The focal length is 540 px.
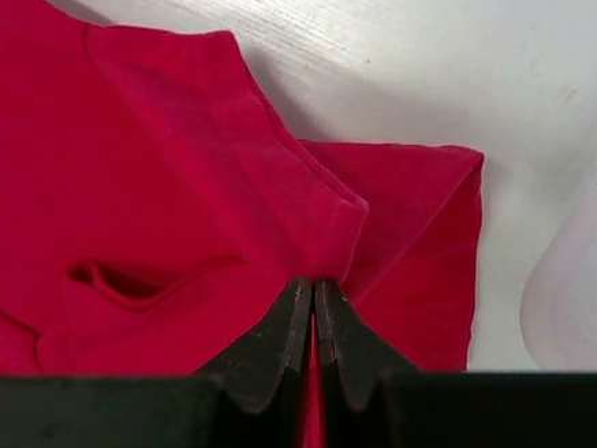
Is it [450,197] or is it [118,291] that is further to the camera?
[118,291]

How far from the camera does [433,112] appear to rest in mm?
289

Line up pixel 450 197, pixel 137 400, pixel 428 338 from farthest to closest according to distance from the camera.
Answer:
pixel 428 338 → pixel 450 197 → pixel 137 400

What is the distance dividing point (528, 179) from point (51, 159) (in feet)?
0.896

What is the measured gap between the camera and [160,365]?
1.117ft

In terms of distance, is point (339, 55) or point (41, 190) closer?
point (339, 55)

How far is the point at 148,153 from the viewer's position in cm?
31.0

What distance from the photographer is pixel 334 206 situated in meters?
0.186

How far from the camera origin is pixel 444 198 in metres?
0.270

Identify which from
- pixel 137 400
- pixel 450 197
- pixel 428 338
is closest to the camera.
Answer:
pixel 137 400

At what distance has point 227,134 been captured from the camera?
0.244m

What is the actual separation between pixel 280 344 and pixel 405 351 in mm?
238

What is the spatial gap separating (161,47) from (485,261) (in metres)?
0.211

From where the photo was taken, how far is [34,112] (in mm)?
312

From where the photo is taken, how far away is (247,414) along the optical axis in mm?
43

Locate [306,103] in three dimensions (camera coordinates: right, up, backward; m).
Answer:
(0.005, 0.067, -0.296)

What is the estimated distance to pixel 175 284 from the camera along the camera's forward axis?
1.038 feet

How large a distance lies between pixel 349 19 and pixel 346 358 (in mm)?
234

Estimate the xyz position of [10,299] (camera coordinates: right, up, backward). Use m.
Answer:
(-0.184, -0.048, -0.346)

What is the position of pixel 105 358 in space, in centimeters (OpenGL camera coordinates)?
(-12.2, -8.5, -34.5)

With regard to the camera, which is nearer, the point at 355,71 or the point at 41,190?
the point at 355,71

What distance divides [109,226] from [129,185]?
2.8 cm

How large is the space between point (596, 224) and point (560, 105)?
0.070m
